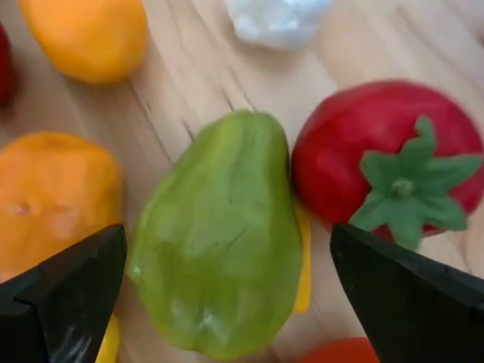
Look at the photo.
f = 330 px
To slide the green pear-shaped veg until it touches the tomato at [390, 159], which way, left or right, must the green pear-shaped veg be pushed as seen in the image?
right
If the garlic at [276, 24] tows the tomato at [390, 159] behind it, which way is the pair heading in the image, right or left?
left
